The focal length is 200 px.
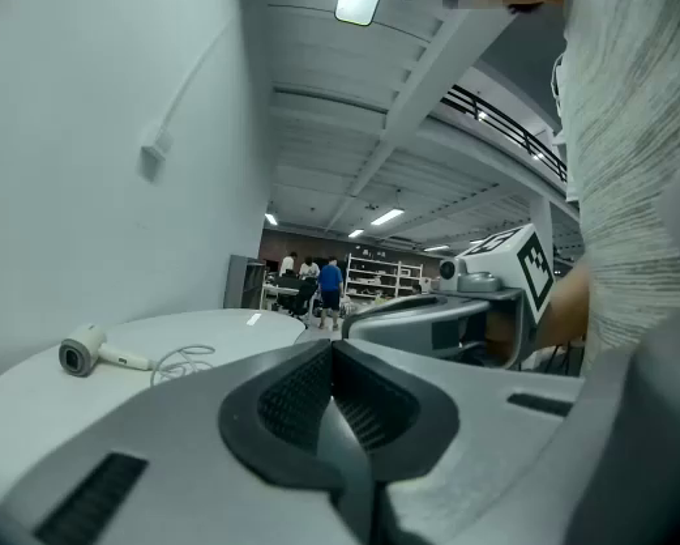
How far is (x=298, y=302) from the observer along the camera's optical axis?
369.8 centimetres

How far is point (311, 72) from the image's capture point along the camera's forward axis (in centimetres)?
119.3

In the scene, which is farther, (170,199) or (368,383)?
(170,199)

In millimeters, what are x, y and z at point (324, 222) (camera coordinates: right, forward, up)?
(-332, 4067, 1053)

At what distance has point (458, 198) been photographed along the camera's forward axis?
3103mm

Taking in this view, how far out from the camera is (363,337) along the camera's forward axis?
0.388 feet

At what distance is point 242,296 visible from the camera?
1.570 meters

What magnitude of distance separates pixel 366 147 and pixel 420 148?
0.690 m

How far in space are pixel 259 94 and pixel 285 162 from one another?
5.408 feet

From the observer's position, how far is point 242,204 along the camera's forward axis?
1507mm

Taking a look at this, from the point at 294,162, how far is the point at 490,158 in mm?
2726

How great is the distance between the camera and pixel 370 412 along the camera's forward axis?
87 mm

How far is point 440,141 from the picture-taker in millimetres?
1695

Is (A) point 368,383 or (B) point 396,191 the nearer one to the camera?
(A) point 368,383

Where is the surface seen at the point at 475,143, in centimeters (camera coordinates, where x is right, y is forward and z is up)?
(161.8, 175.4, 146.1)

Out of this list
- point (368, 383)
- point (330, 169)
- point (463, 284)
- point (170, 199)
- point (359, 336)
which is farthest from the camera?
point (330, 169)

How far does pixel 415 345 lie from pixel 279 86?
7.441 feet

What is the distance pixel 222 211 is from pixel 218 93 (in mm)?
718

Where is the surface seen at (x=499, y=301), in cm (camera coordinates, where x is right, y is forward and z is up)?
(11.0, 11.7, -2.3)

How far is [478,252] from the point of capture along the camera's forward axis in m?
0.155

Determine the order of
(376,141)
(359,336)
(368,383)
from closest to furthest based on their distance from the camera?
1. (368,383)
2. (359,336)
3. (376,141)

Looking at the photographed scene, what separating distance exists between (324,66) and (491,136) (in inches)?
79.08

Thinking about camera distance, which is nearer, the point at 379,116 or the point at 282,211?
the point at 379,116
